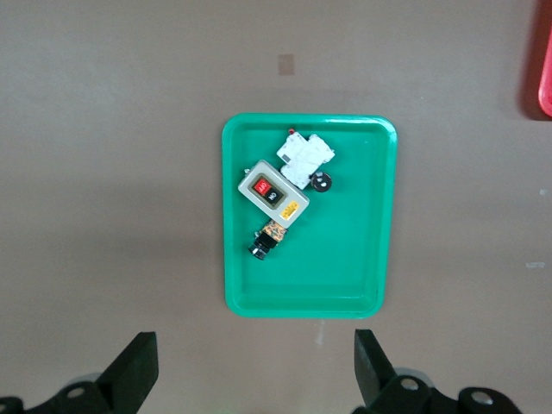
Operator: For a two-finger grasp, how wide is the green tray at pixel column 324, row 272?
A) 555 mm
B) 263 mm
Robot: B)
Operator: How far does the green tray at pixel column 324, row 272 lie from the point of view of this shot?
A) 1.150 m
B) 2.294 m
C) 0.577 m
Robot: C)
